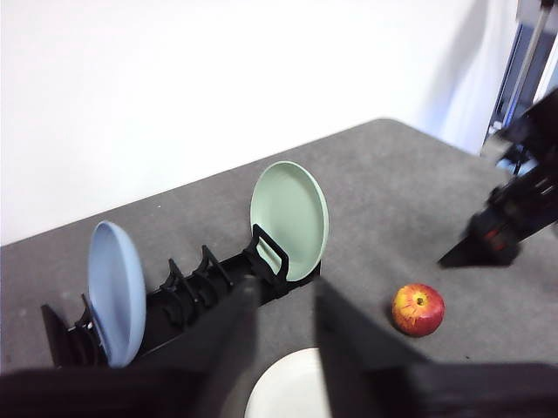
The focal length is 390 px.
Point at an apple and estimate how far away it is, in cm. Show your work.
Pixel: (418, 309)
Edges: (391, 310), (445, 310)
Span in pixels = 445 - 391 = 54 px
Actual span ~ 7.4 cm
Depth = focal length * actual span / span in pixels = 390 * 7.4 / 54 = 53.4 cm
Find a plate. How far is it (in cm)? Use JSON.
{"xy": [292, 392], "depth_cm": 52.1}
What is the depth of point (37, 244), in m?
0.762
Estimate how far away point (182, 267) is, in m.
0.713
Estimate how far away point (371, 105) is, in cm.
116.1
